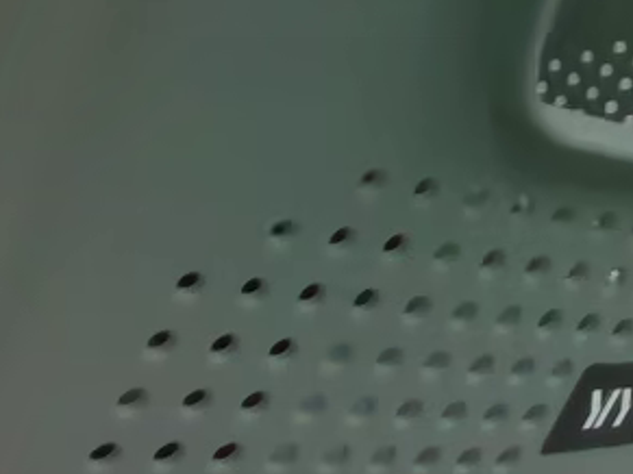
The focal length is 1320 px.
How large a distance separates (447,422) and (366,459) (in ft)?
0.052

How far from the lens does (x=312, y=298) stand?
193 millimetres

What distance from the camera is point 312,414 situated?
20.8cm

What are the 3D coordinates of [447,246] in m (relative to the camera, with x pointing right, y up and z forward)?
(0.020, -0.002, 0.199)

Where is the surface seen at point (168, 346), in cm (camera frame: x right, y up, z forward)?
(-2.0, -1.5, 18.5)

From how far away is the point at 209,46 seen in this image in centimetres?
15.8

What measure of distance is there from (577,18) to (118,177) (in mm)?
364

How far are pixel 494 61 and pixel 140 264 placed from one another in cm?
5.4

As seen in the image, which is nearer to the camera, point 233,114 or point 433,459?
point 233,114

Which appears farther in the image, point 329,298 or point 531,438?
point 531,438

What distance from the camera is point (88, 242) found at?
0.552 ft

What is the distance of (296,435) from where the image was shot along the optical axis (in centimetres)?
20.9

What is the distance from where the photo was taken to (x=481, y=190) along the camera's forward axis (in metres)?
0.195

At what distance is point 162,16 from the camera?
0.501 ft

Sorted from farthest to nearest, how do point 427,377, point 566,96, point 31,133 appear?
point 566,96
point 427,377
point 31,133

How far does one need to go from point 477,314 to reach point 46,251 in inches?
2.95

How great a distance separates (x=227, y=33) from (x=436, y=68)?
3.2 cm

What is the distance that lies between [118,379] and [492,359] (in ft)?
0.221

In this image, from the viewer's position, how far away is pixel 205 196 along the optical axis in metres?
0.172

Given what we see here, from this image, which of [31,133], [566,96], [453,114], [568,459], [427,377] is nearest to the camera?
[31,133]

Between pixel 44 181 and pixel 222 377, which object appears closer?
pixel 44 181

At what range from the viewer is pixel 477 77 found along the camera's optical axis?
7.06 inches

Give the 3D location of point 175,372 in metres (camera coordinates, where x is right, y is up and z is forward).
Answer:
(-0.020, -0.019, 0.189)
